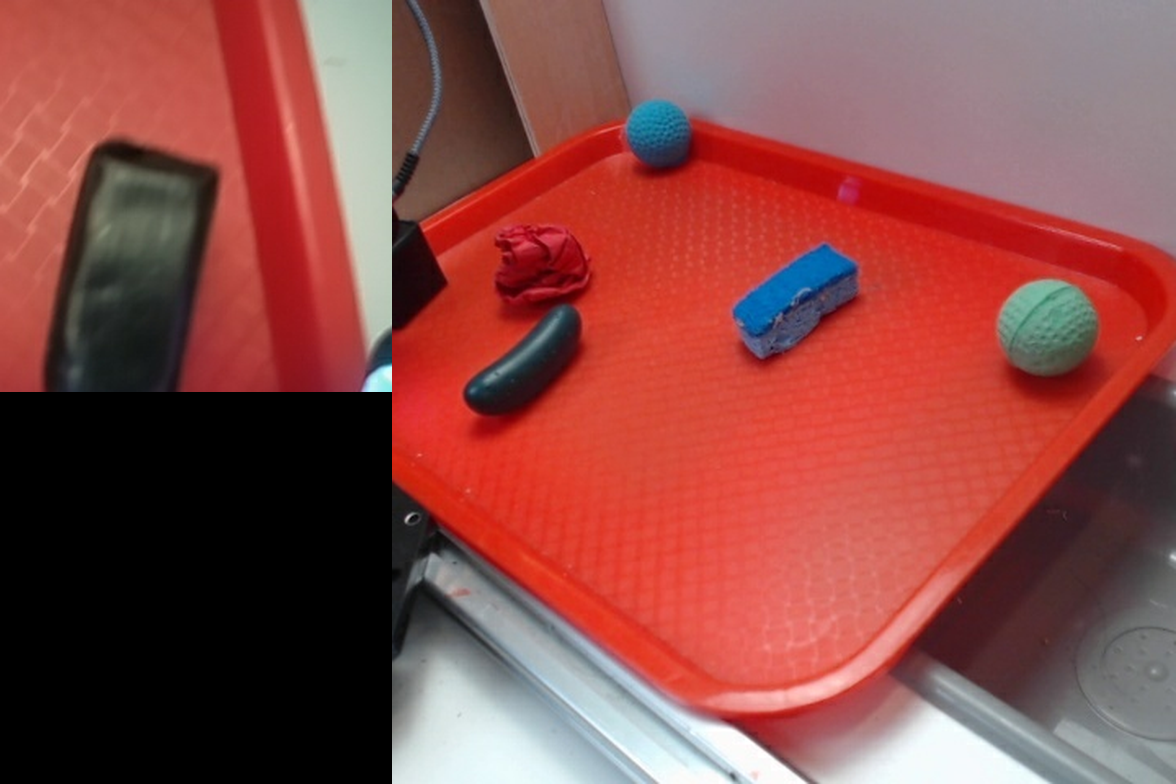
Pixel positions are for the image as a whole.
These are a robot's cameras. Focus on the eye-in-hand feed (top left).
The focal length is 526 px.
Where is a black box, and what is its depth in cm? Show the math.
Location: (134, 287)
Endpoints: (60, 276), (193, 301)
Apparent span = sqrt((193 - 60)^2 + (301 - 276)^2) = 135 px
Real span: about 2.2 cm
Depth = focal length * real span / apparent span = 526 * 2.2 / 135 = 8.6 cm
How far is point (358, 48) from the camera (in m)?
0.138
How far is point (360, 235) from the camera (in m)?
0.133
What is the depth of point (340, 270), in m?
0.111
